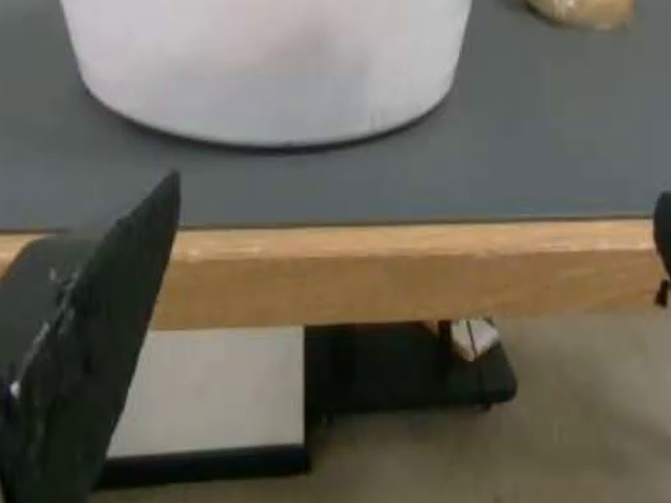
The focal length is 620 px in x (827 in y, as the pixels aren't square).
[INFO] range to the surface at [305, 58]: 25 cm
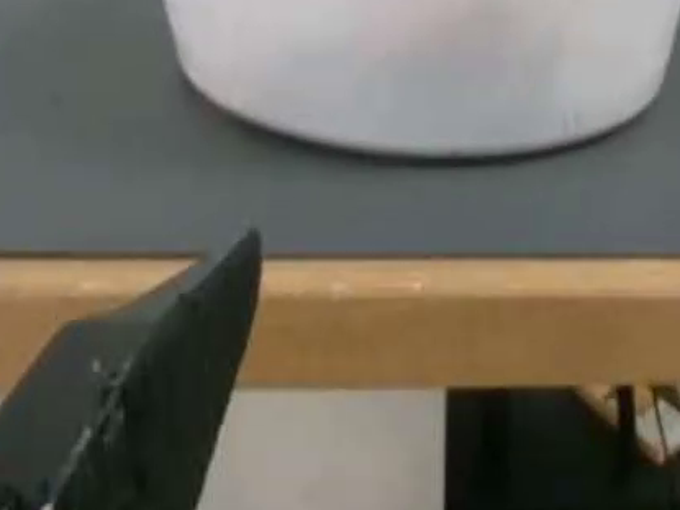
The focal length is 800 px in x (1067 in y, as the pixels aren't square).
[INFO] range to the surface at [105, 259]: 24 cm
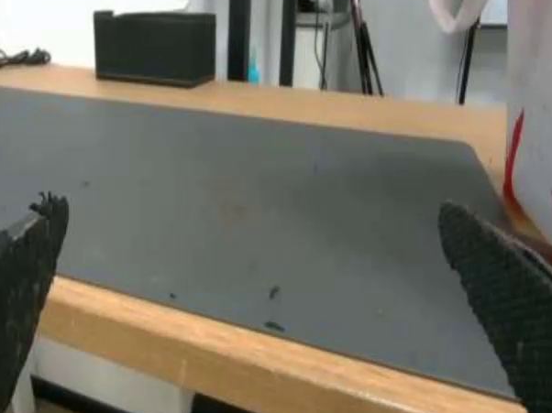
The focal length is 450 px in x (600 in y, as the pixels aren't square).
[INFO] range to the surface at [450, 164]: 50 cm
